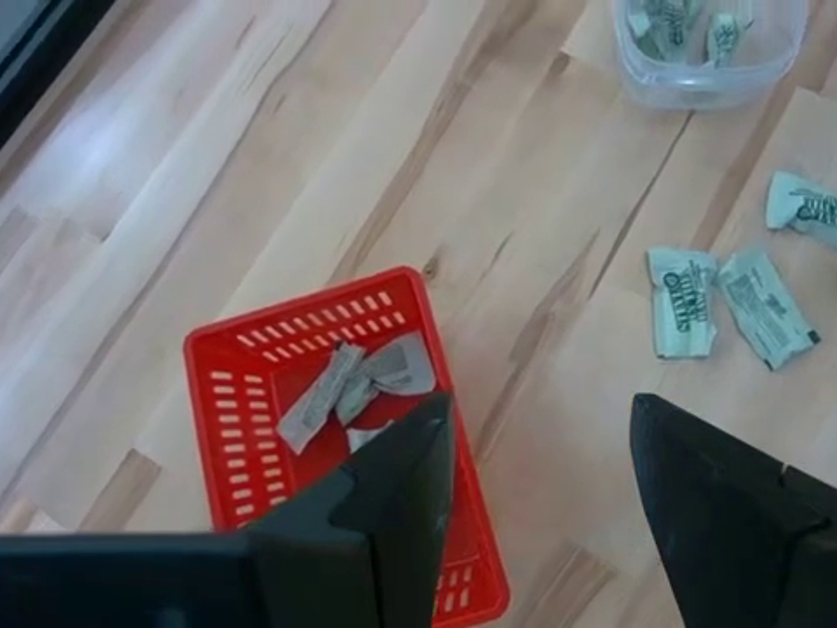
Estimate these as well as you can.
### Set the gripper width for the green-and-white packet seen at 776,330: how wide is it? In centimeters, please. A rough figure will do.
approximately 3 centimeters

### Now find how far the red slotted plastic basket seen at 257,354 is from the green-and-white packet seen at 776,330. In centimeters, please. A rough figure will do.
approximately 27 centimeters

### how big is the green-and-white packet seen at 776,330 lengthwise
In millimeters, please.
approximately 60 millimeters

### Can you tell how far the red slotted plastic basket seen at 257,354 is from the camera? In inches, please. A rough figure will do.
approximately 11 inches

